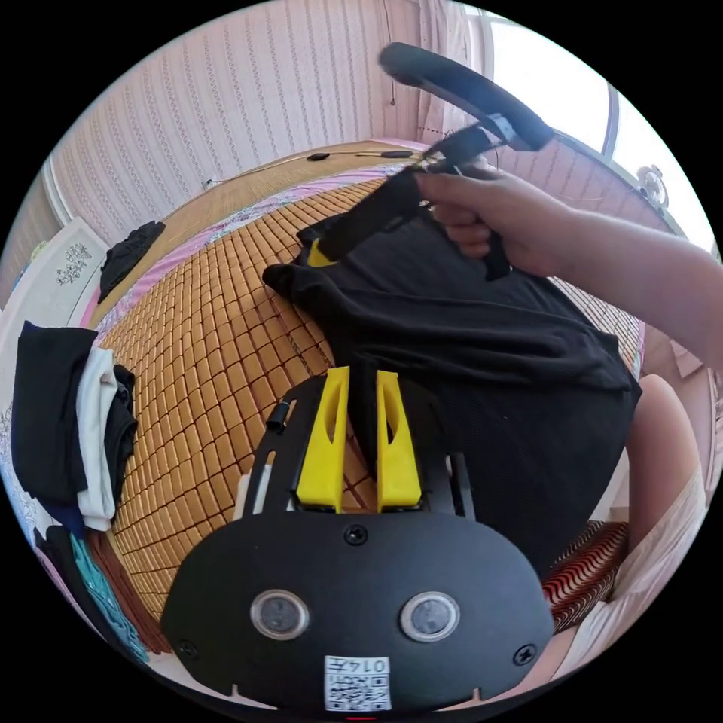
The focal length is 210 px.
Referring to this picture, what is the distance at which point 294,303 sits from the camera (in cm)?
35.3

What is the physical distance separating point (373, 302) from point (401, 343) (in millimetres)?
89

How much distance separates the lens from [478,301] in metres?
0.335

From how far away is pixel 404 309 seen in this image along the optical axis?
336 millimetres

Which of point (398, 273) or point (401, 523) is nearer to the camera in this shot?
point (401, 523)

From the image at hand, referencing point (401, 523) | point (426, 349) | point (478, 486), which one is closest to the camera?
point (401, 523)

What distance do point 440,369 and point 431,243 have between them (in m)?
0.308

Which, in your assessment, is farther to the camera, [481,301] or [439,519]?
[481,301]

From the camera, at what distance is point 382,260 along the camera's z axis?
39.0cm

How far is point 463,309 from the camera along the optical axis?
0.332 m

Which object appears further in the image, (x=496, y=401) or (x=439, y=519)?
(x=496, y=401)

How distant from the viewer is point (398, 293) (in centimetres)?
35.1

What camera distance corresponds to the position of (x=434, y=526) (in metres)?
0.046

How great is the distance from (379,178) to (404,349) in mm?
810

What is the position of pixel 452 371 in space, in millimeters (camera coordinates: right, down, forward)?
(125, 6, 285)

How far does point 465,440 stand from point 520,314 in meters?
0.260

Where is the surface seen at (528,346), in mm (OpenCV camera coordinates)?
(276, -36, 292)

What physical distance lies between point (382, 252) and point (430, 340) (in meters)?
0.228

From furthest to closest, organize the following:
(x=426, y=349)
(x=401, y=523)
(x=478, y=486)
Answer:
(x=426, y=349) → (x=478, y=486) → (x=401, y=523)

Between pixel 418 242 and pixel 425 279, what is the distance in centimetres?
12.4

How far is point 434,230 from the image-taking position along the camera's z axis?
43.2 centimetres

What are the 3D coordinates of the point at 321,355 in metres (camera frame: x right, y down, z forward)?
(-0.065, -0.019, 0.313)

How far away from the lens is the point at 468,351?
0.972ft
